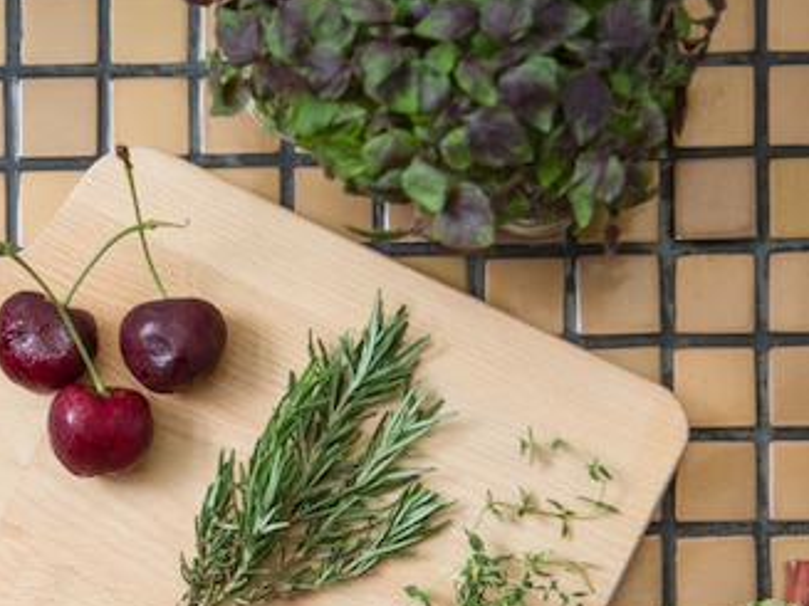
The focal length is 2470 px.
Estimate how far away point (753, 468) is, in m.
0.624
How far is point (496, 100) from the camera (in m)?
0.543
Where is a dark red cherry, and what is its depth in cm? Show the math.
Position in the image: (171, 342)
Edges: (124, 359), (223, 322)
Apparent size = sqrt((223 - 124)^2 + (359 - 322)^2) = 106 px
Actual size: about 2.6 cm
Depth = focal length * actual size / apparent size = 2470 * 2.6 / 106 = 60.6 cm
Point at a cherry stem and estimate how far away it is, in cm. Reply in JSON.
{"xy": [43, 288], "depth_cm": 61.7}
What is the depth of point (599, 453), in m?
0.617
